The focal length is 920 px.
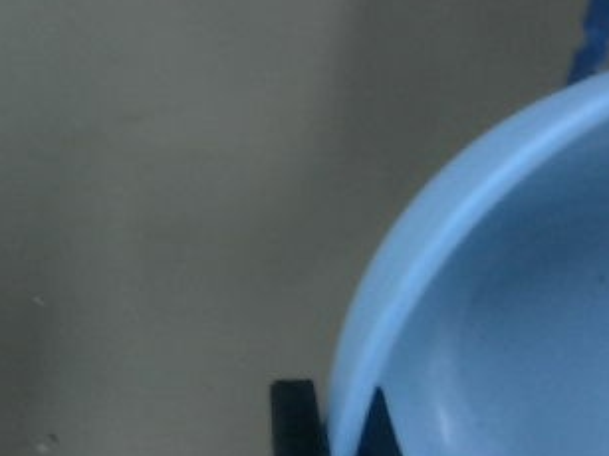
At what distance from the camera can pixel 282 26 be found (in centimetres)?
21.5

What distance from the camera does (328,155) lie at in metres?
0.228

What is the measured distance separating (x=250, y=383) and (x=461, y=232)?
0.093 metres

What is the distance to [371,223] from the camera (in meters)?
0.236

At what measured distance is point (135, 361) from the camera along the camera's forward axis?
231mm

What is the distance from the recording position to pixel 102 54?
0.676ft

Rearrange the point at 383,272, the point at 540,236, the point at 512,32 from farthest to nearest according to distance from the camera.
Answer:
1. the point at 512,32
2. the point at 540,236
3. the point at 383,272

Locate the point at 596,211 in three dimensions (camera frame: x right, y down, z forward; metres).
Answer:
(0.063, -0.004, 0.208)

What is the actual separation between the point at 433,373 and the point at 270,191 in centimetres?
5.7

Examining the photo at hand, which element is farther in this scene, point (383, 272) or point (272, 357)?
point (272, 357)

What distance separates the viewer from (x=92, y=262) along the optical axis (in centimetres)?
22.1

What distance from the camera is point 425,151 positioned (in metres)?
0.234

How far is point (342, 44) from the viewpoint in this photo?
0.220m

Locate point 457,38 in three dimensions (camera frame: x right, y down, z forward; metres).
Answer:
(0.037, -0.047, 0.227)

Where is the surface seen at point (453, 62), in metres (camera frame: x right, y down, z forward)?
(0.037, -0.041, 0.229)

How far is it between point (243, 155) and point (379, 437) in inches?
3.70

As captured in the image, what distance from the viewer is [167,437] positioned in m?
0.240

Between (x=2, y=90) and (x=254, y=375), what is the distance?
97 mm

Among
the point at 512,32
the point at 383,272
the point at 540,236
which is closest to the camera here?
the point at 383,272

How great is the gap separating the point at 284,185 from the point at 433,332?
50 millimetres

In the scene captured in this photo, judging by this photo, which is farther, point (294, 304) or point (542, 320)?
point (294, 304)

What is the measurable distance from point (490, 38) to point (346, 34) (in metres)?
0.037

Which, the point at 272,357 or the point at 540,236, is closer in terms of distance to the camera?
the point at 540,236
